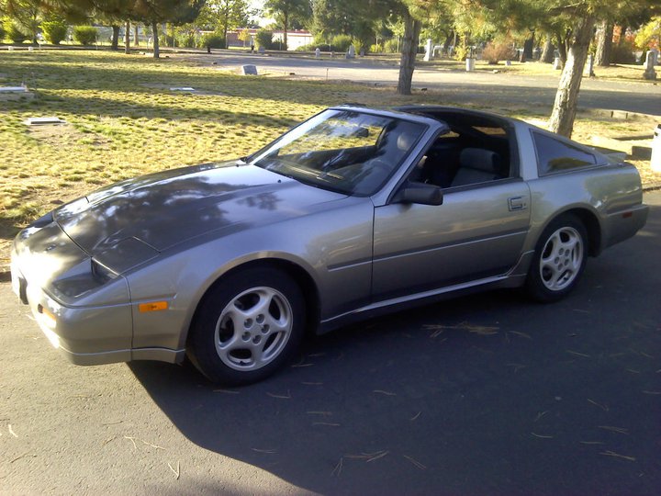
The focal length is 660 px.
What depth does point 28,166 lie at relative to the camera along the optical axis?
349 inches

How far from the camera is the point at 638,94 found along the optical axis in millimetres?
26375

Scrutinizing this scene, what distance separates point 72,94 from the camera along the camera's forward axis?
17.5 meters

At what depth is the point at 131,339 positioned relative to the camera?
3369mm

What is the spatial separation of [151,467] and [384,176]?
7.47 ft

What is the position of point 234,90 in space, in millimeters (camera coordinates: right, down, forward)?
(-3116, -5113, 21531)

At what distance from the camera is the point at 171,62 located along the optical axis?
3831 centimetres

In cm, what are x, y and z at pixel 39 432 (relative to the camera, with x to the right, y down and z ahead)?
(-144, 91, 328)

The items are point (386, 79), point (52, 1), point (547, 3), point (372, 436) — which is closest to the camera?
point (372, 436)

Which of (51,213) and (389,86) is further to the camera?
(389,86)

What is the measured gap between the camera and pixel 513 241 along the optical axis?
480 cm

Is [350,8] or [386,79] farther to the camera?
[386,79]

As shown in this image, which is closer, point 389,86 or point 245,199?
point 245,199

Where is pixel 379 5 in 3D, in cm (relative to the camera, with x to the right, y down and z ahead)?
(159, -784, 2148)

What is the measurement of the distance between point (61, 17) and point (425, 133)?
4876mm

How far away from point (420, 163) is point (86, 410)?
2.67m

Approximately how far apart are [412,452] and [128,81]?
2191cm

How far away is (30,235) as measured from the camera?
409 centimetres

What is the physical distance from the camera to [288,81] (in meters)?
27.5

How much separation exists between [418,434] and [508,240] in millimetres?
1901

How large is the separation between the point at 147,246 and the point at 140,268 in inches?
8.5

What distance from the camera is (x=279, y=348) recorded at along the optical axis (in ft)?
12.7

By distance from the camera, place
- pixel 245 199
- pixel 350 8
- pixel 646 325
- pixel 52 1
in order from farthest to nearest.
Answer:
pixel 350 8
pixel 52 1
pixel 646 325
pixel 245 199
